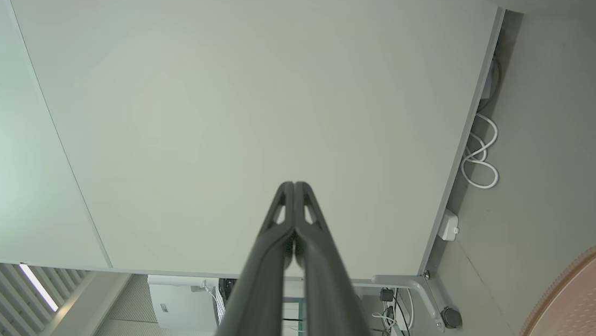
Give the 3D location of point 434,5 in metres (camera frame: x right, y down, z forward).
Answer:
(0.306, -0.366, 0.591)

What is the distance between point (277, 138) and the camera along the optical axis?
744 mm

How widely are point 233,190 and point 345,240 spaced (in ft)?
1.375

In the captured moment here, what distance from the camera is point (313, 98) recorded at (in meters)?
0.691

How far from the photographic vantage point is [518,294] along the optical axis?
599 millimetres

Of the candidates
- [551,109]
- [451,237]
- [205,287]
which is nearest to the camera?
[551,109]

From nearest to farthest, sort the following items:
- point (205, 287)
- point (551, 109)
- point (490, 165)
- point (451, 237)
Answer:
point (551, 109)
point (490, 165)
point (451, 237)
point (205, 287)

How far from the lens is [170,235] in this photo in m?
0.916

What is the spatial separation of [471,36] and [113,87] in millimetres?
898

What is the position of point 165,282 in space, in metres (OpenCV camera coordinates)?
(-0.579, 0.500, 1.120)

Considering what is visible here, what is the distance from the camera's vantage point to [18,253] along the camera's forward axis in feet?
3.199

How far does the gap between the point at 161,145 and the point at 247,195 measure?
28.7 cm

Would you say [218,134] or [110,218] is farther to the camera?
[110,218]

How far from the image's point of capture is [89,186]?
828 mm

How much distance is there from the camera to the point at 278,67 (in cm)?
65.8

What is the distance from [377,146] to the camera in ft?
2.455

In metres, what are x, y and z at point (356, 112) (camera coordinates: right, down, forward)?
(0.155, -0.147, 0.705)

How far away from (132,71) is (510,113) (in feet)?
3.151

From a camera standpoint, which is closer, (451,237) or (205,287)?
(451,237)

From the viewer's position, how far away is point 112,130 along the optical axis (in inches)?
29.05

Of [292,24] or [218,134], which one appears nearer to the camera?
[292,24]

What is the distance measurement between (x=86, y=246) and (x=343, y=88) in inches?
41.78

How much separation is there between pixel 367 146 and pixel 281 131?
0.248 m
